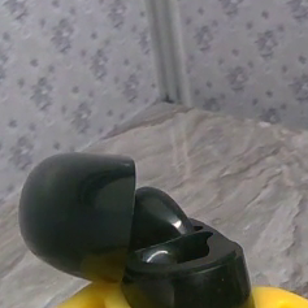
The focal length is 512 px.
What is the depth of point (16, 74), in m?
0.669
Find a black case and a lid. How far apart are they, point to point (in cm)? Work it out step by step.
Black case: at (180, 263), depth ~ 8.0 cm
Lid: at (75, 211), depth ~ 7.7 cm
Difference in the image plane ~ 1.8 cm
Depth difference = 8.0 - 7.7 = 0.3 cm
Straight-line distance = sqrt(difference in the image plane**2 + depth difference**2) = sqrt(1.8**2 + 0.3**2) = 1.8 cm
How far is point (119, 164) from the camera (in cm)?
8.3
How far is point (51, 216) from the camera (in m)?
0.078
